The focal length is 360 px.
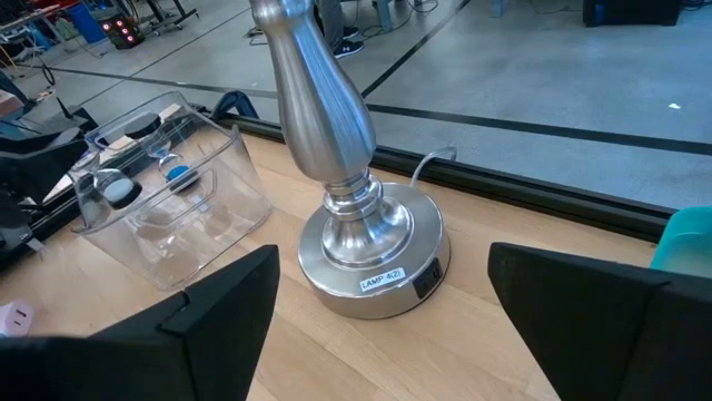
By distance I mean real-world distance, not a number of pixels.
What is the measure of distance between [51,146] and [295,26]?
36.3 centimetres

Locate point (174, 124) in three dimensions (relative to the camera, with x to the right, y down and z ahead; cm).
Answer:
(-23.7, -9.8, 47.3)

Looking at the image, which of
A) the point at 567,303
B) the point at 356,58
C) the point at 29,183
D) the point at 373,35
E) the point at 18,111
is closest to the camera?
the point at 567,303

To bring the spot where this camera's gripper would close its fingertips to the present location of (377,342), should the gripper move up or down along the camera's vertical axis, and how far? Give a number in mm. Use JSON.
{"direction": "down", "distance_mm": 89}

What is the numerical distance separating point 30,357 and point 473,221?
1.065ft

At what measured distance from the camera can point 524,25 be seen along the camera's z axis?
2550mm

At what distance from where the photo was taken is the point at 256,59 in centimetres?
347.5

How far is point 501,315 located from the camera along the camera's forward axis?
259 millimetres

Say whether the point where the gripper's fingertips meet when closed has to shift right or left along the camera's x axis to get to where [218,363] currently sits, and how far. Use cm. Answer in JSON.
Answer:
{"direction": "left", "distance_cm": 3.7}

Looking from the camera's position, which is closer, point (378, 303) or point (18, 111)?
point (378, 303)

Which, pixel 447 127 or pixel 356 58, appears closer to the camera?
pixel 447 127

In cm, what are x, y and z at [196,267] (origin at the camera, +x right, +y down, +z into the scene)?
(-17.0, 7.4, 38.7)

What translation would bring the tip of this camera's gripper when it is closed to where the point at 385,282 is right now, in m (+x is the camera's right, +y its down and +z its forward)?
(0.012, 0.043, 0.156)

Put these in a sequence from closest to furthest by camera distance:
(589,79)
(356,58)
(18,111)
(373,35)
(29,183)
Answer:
(29,183) → (18,111) → (589,79) → (356,58) → (373,35)

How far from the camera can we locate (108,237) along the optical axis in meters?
0.315

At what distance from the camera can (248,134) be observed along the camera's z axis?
0.582 metres

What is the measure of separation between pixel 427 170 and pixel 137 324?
33.6 centimetres

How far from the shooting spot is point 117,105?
3642 millimetres

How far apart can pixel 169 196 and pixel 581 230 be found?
0.351 meters

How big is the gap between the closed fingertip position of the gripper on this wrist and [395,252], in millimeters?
171

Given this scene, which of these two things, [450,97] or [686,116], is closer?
[686,116]

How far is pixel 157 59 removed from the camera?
14.797 feet

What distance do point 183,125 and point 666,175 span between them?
63.47 inches

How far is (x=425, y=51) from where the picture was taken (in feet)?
8.841

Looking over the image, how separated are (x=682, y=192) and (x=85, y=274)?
5.529 feet

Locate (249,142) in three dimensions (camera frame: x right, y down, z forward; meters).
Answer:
(-0.163, -0.088, 0.562)

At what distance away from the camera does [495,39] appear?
2.522 m
